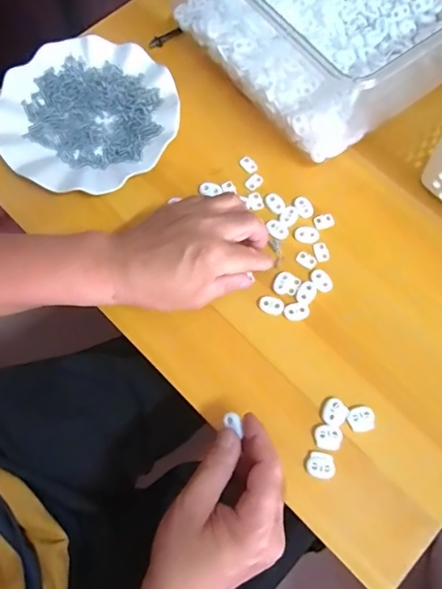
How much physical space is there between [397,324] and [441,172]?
0.146m

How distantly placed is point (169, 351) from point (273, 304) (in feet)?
0.343

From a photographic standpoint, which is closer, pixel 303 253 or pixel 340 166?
pixel 303 253

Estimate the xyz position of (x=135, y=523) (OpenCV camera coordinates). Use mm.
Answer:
(-81, 218, 431)

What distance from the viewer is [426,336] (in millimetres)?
412

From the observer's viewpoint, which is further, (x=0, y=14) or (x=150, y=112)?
(x=0, y=14)

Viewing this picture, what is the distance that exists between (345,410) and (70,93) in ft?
1.377

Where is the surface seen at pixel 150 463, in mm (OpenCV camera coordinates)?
(-69, 166, 445)

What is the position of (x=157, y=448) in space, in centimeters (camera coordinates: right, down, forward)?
(-6.3, 15.2, 44.9)

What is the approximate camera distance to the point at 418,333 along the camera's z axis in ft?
1.355

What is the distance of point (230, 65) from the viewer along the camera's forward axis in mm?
471

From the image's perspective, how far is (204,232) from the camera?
1.159 ft

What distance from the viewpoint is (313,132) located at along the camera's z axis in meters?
0.436

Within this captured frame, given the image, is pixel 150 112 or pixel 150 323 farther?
pixel 150 112

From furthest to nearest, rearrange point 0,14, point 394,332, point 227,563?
point 0,14, point 394,332, point 227,563

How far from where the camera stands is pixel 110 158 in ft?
1.507

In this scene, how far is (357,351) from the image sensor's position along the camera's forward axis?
41.8 centimetres

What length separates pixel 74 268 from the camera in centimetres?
35.0

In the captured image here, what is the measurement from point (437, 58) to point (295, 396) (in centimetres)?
38.9

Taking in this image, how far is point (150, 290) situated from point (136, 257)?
0.091 ft

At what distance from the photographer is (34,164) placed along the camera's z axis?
0.448m

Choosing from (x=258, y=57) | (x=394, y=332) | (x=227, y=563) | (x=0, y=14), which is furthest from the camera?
(x=0, y=14)

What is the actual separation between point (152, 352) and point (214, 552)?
0.176 metres
